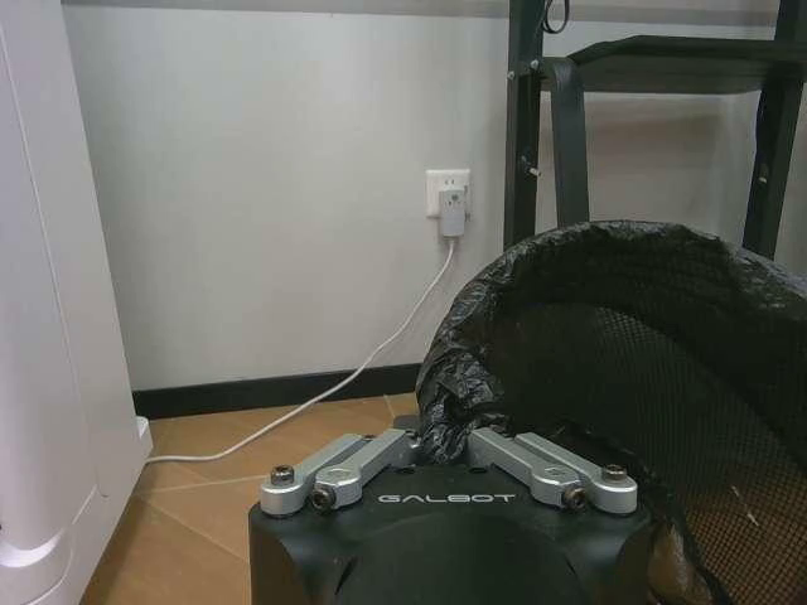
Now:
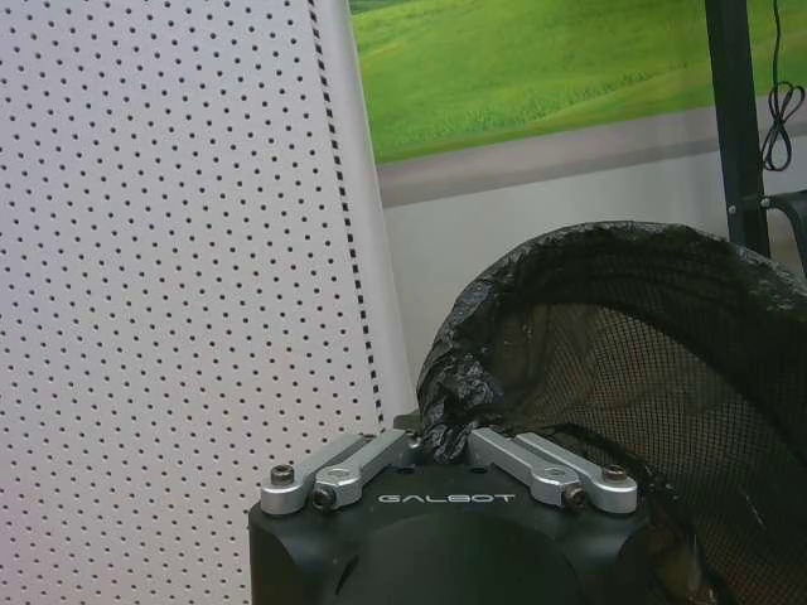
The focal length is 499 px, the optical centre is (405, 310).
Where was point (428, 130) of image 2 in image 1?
out of view
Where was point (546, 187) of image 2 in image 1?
[329, 21]
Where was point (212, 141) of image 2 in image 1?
out of view
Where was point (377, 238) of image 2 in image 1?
out of view
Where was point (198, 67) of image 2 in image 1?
out of view
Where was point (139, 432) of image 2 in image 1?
out of view
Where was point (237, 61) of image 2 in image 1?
out of view
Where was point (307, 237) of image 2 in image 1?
out of view
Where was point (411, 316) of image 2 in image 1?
[156, 155]
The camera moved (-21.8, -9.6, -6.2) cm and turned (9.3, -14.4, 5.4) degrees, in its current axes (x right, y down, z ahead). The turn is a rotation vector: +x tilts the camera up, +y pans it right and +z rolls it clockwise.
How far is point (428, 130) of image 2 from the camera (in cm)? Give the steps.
Match in image 1: out of view, so can't triangulate
Estimated depth ~ 93.7 cm
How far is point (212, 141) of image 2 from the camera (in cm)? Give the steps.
Match in image 1: out of view, so can't triangulate
Estimated depth ~ 43.1 cm
